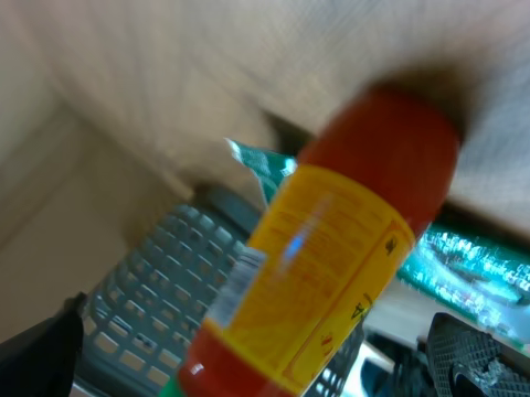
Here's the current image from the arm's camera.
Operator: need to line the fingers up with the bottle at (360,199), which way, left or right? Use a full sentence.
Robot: Horizontally, the bottle at (360,199) is offset from the gripper to the right.
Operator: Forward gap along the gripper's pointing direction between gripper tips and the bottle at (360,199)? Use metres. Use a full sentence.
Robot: Measured along the approach axis, the fingertips are short of the bottle at (360,199) by 0.043 m.
